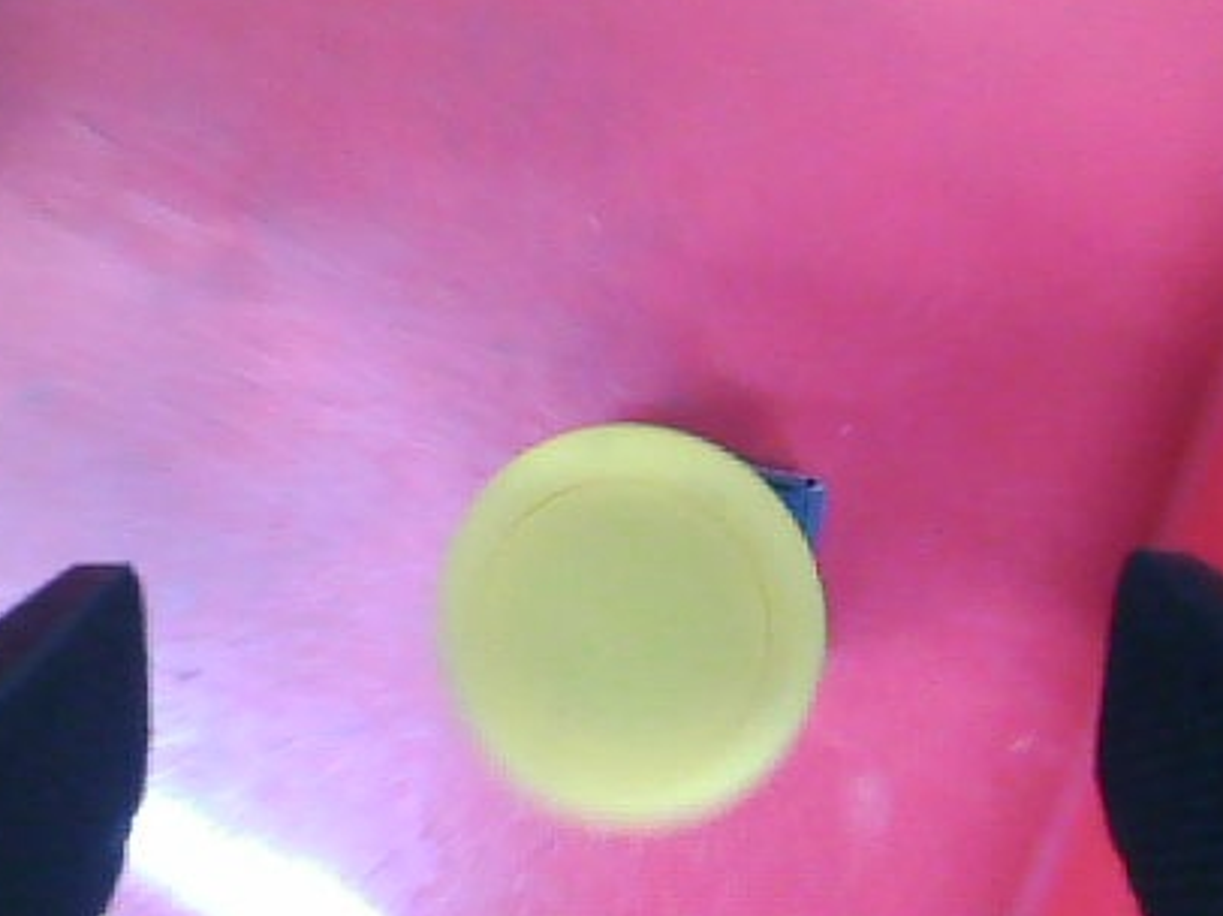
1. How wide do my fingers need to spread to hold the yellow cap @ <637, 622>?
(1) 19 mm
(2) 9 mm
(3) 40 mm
3
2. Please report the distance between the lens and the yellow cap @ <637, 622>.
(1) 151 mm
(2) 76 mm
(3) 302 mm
1
